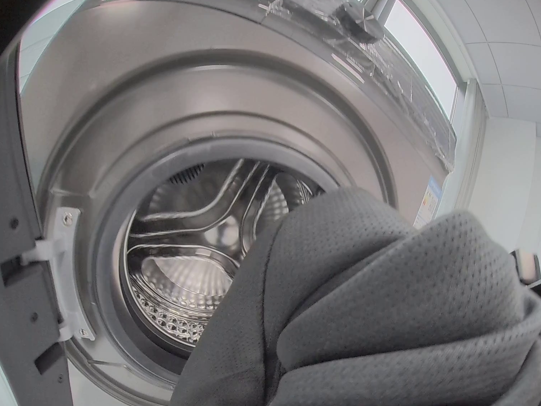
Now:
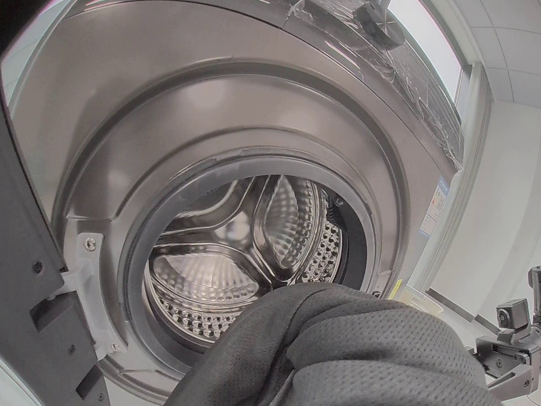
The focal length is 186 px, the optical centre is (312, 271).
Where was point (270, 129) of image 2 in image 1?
[245, 115]
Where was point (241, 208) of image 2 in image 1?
[231, 212]
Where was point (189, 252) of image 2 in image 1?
[178, 254]
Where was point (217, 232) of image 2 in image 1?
[207, 235]
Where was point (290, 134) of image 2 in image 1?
[266, 120]
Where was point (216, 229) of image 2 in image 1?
[205, 232]
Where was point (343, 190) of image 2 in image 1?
[323, 180]
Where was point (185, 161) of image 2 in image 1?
[161, 141]
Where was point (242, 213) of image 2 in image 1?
[231, 218]
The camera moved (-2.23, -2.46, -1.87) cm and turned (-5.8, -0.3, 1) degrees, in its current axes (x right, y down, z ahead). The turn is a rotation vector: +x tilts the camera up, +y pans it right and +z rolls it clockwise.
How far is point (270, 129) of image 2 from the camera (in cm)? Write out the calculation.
Same point in image 1: (245, 115)
Lens distortion: too large to triangulate
Estimated depth ≈ 12.5 cm
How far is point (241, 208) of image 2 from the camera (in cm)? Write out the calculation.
Same point in image 1: (231, 212)
Lens distortion: too large to triangulate
Estimated depth ≈ 39.5 cm
